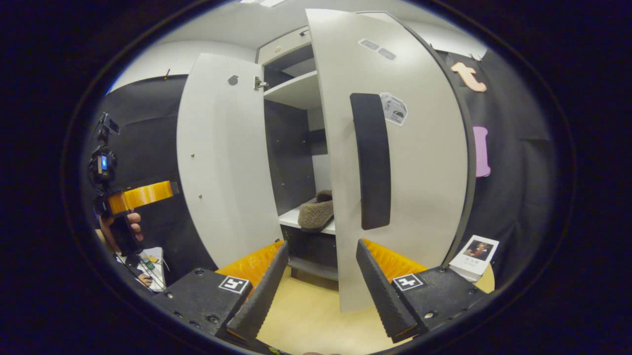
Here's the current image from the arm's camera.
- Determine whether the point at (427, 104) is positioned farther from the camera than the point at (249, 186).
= Nope
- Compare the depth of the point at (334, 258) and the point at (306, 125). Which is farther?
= point at (306, 125)
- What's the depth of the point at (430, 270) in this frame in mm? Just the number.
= 64
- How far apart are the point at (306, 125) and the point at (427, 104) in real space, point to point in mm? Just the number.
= 557
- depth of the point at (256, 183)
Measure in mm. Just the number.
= 402
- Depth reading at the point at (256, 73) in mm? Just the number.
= 371
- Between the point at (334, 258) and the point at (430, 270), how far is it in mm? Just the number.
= 474
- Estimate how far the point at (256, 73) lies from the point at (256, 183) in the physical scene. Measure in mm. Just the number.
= 411
